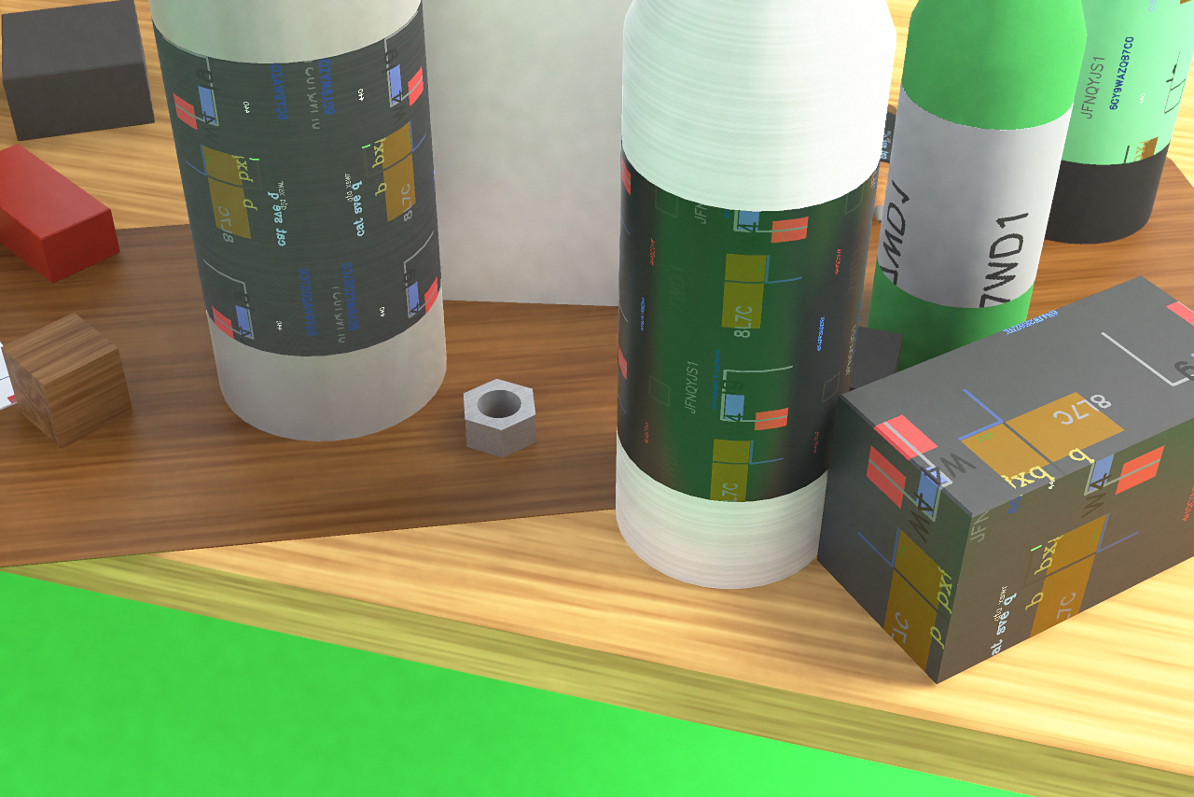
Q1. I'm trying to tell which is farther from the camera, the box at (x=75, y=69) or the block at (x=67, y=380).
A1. The box.

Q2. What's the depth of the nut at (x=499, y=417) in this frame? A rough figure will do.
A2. 61 cm.

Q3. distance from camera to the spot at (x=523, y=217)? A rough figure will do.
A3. 64 cm.

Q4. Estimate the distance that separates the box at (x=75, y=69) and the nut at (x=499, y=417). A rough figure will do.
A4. 29 cm.

